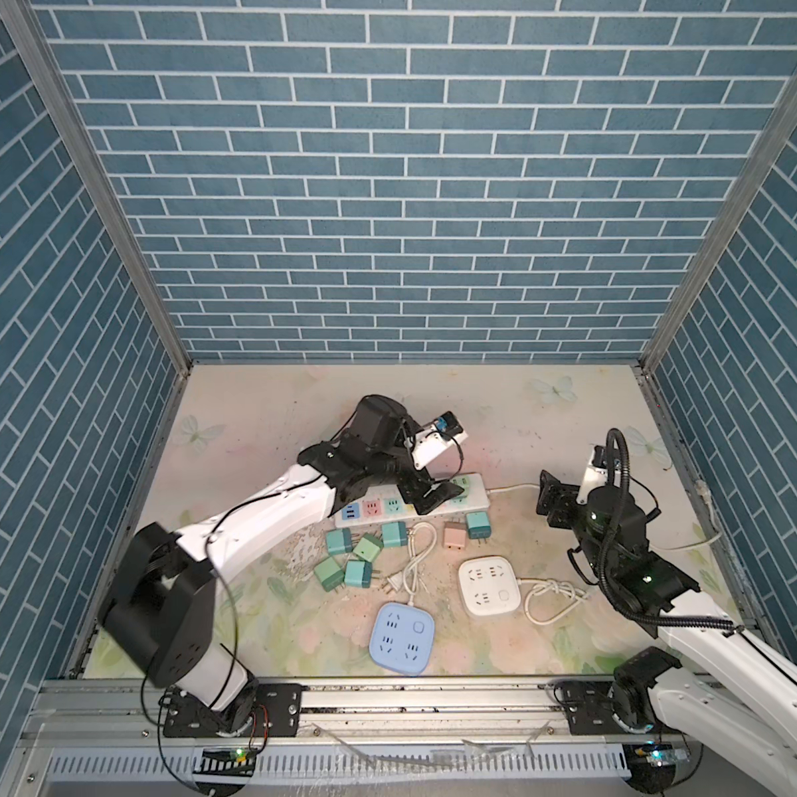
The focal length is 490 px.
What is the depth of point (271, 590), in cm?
87.8
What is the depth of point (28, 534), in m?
0.743
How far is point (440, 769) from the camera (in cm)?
71.0
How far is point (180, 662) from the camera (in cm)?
45.2
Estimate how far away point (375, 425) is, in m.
0.636
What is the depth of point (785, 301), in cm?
83.7
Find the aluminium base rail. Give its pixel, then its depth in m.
(370, 731), 0.745 m
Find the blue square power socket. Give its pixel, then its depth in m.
(401, 639), 0.796 m
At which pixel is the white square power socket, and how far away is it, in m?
(489, 584), 0.857 m
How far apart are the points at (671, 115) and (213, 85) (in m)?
0.770
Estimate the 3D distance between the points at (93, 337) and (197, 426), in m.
0.287
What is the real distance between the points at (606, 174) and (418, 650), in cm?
90.6
